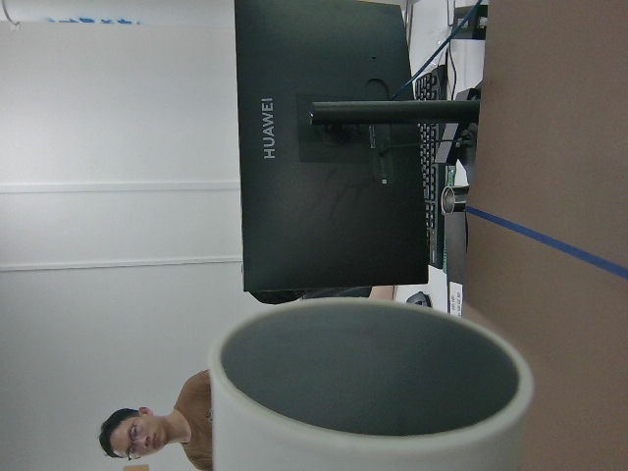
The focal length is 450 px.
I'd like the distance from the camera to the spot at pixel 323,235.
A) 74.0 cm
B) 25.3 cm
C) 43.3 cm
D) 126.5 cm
A)
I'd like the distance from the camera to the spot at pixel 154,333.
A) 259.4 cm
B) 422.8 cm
A)
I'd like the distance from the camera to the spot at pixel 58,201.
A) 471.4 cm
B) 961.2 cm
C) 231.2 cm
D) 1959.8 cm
C)
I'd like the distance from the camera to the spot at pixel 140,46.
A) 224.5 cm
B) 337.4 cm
A)
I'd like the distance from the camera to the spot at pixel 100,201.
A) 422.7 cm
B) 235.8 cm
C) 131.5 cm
B)
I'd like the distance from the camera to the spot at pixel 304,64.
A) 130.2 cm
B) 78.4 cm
B)
